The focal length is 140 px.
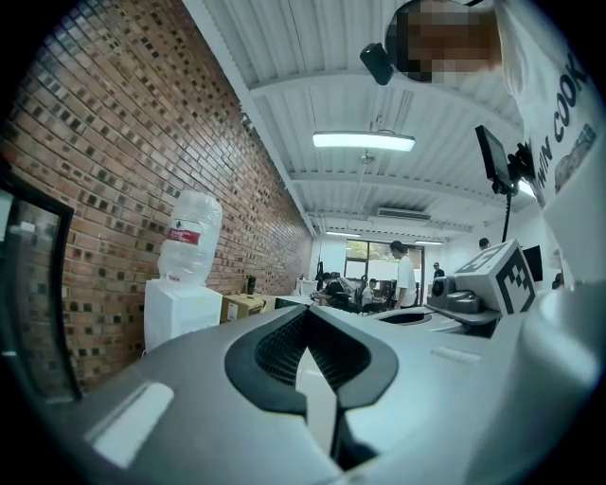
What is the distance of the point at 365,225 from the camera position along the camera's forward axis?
4.284m

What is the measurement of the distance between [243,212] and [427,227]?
199.04 inches

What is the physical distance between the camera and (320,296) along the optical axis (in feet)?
8.964

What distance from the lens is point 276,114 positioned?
1501 millimetres

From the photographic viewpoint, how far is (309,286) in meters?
3.939

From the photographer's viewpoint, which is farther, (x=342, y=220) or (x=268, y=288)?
(x=342, y=220)

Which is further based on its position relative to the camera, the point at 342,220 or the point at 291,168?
the point at 342,220

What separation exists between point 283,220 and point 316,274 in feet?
9.009

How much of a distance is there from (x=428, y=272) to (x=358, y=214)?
334.6cm

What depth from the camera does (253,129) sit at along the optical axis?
4.234 feet

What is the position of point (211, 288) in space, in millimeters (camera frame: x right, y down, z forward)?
(-802, 417, 1049)

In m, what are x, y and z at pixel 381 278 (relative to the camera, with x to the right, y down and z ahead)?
(2.522, 1.296, 4.391)

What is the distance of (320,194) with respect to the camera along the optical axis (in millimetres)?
3371

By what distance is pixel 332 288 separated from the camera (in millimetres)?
2750

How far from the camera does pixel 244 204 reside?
140.6 centimetres

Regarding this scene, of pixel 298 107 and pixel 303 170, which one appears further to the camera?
pixel 303 170

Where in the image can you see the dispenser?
(180, 314)

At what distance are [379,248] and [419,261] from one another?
1.642 m
